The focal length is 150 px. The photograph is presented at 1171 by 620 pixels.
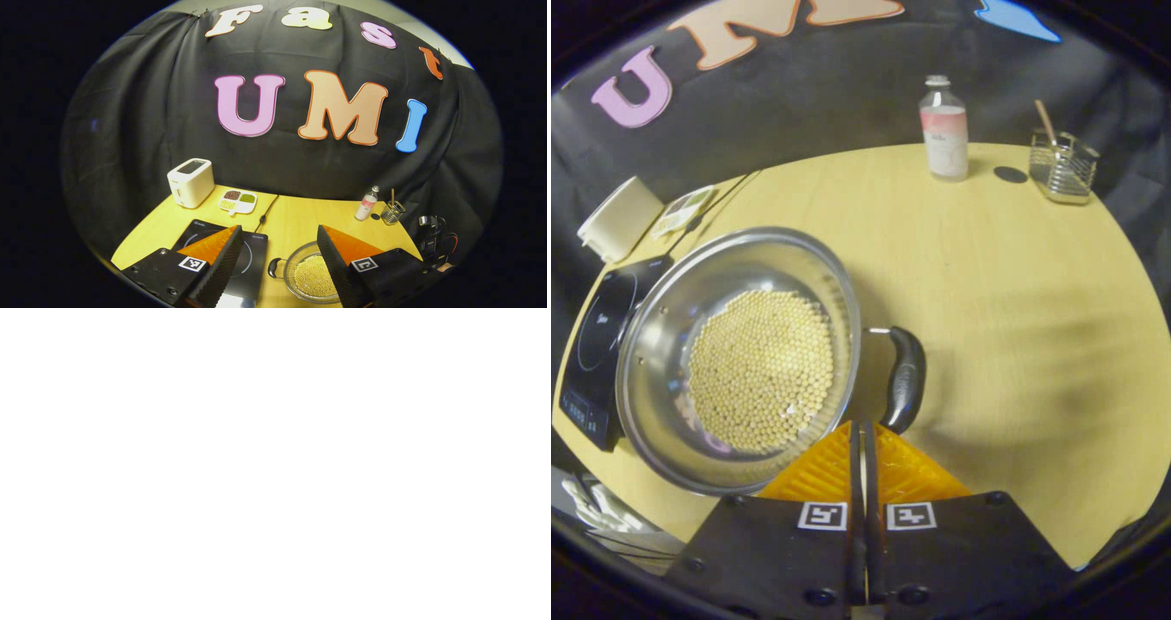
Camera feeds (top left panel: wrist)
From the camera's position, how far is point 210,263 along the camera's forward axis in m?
0.068

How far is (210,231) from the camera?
1.306ft

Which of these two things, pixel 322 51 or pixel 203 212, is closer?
pixel 322 51

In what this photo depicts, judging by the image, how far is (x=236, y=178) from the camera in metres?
0.695

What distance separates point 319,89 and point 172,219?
2.631 feet

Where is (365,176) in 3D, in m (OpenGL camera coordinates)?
(0.426, -0.112, -0.594)

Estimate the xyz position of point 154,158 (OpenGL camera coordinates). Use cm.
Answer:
(-61.5, -1.4, -59.1)

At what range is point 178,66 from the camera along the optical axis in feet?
1.746

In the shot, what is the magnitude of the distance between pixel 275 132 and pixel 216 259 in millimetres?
539

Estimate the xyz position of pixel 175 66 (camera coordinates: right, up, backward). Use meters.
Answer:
(-0.522, 0.525, -0.530)

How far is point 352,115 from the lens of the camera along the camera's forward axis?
492 mm

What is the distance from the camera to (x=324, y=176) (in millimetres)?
625

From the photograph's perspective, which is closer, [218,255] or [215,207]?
[218,255]

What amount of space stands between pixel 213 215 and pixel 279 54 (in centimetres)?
77.1

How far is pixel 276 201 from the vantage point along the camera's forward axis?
0.655m

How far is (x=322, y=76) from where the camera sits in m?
0.458

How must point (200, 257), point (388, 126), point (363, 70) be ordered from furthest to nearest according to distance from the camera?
point (388, 126)
point (363, 70)
point (200, 257)

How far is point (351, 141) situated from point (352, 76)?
0.975 ft

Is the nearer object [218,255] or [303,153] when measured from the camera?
[218,255]

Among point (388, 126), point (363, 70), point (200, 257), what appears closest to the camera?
point (200, 257)

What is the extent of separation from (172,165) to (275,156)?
1.872 feet

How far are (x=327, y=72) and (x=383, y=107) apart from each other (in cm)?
27.4

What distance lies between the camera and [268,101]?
53.6 cm
